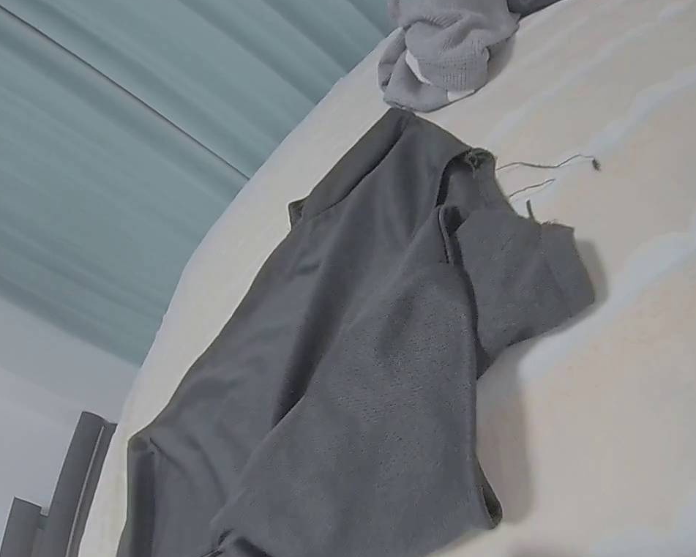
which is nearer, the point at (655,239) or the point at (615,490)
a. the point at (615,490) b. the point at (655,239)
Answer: a. the point at (615,490)
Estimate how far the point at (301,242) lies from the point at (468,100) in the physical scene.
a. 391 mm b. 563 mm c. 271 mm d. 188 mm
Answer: d. 188 mm
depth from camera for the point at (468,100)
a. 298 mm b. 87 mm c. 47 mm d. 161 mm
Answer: a. 298 mm
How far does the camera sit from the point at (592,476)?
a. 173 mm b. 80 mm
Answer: b. 80 mm
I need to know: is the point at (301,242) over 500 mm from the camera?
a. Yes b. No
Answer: b. No
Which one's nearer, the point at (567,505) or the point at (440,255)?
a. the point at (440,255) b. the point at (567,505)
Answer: b. the point at (567,505)
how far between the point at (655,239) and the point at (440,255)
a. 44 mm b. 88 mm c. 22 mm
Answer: b. 88 mm
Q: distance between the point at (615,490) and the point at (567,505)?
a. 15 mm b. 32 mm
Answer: a. 15 mm
